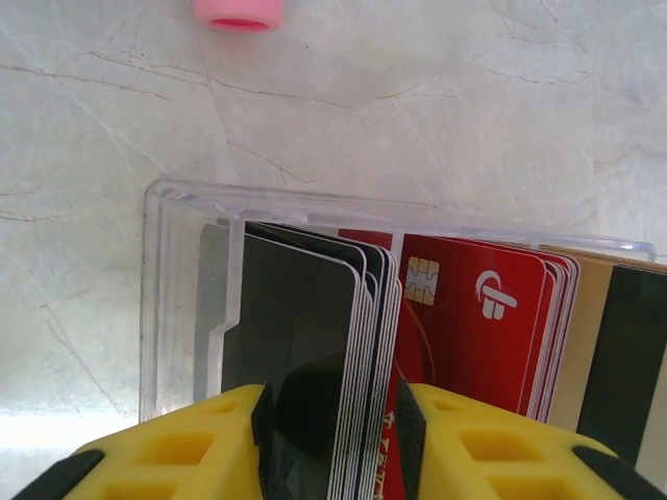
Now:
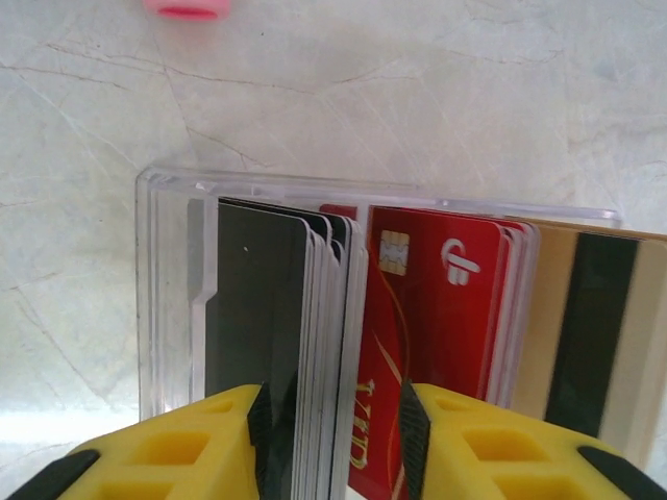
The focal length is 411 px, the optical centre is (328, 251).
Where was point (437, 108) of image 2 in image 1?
[472, 127]
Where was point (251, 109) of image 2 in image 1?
[293, 124]
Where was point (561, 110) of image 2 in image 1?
[588, 131]
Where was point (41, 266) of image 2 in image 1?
[72, 283]
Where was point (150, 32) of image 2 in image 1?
[195, 42]
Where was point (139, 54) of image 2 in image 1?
[182, 64]
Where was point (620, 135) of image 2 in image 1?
[642, 157]
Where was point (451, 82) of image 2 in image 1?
[487, 101]
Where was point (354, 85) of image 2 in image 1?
[395, 102]
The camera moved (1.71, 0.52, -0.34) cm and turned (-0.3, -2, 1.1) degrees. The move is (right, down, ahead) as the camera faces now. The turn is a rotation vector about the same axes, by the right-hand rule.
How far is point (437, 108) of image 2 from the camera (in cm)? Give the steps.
In image 1: (472, 127)
Lens distortion: small
Without the rotation = (472, 127) rotated by (0.3, 2, -1.1) degrees = (486, 120)
Shift in x = 486 − 437 = 49 px
Pixels from centre = 486 − 328 = 158 px
Depth = (focal length × move right − pixels from centre × move ahead) / shift = (411 × 1.71 − 158 × (-0.34)) / 49 = (702.81 − (-53.72)) / 49 = 756.53 / 49 = 15.4 cm
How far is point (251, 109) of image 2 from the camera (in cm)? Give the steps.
In image 1: (293, 124)
Lens distortion: small
Without the rotation = (293, 124) rotated by (0.3, 2, -1.1) degrees = (305, 123)
Shift in x = 305 − 251 = 54 px
Pixels from centre = 305 − 328 = -23 px
Depth = (focal length × move right − pixels from centre × move ahead) / shift = (411 × 1.71 − (-23) × (-0.34)) / 54 = (702.81 − 7.82) / 54 = 694.99 / 54 = 12.9 cm
